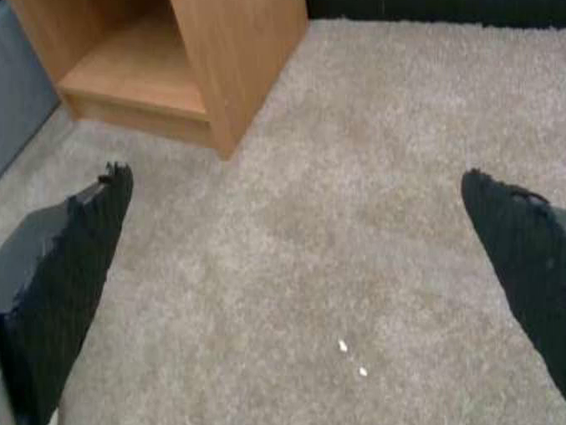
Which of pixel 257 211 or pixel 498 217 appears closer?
pixel 498 217

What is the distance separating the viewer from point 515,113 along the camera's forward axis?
1.835 ft

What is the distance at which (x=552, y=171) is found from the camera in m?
0.50

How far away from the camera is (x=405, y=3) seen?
0.71m

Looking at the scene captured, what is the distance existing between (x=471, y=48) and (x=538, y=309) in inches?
25.39

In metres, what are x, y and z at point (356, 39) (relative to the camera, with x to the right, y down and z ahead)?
(0.134, -0.238, 0.742)

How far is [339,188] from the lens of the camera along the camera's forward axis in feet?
1.83

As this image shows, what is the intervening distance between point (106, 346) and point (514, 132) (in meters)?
0.56

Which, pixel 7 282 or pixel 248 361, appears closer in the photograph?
pixel 7 282

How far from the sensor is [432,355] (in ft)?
1.35

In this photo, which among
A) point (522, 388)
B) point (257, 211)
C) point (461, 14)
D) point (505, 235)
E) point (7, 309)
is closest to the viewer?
point (7, 309)

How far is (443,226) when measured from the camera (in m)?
0.49

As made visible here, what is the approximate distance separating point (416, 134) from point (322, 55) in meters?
0.24

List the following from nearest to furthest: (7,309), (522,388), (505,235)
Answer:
(7,309)
(505,235)
(522,388)

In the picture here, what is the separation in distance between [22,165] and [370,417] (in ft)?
2.39

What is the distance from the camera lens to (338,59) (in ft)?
2.36

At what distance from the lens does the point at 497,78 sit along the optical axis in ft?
1.98

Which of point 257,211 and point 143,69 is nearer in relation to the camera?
point 257,211

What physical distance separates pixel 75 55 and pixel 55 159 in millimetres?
162

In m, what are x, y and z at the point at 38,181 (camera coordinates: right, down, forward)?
(-0.452, -0.042, 0.729)

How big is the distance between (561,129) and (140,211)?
1.928ft

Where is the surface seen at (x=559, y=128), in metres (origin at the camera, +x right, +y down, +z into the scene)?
(0.352, -0.081, 0.528)

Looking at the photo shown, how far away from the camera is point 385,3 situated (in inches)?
28.74
